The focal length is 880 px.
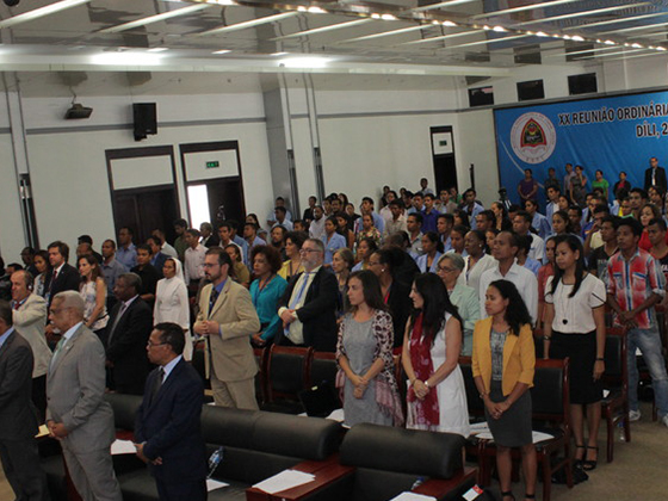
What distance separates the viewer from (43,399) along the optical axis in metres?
7.62

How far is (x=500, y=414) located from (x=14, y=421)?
290 cm

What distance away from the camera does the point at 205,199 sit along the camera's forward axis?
15.1 m

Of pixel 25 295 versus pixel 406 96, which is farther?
pixel 406 96

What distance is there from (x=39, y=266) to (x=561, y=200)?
625cm

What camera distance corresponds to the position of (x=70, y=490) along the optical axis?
559 cm

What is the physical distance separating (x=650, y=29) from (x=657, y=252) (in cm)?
597

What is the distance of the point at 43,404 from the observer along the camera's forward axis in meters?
7.65

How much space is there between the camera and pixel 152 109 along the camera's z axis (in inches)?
543

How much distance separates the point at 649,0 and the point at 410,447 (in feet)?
20.4

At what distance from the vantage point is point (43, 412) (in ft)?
25.3

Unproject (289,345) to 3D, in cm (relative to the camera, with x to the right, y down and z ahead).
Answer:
(-34, 73, 682)

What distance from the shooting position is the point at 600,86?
59.7 ft

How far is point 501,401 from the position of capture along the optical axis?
4.72 metres

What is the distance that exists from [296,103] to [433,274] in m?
11.5

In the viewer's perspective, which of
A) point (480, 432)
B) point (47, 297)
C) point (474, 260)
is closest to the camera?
point (480, 432)

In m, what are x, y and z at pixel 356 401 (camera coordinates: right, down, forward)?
(0.13, 0.88, 5.16)

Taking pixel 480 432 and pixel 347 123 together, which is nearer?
pixel 480 432

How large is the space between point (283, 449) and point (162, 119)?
10.2 metres

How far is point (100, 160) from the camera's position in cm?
1352

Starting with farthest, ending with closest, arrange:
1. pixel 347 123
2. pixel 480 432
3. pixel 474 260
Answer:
pixel 347 123 > pixel 474 260 > pixel 480 432

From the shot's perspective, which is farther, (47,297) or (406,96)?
(406,96)

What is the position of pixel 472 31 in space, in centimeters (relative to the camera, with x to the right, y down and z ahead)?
(160, -253, 1010)
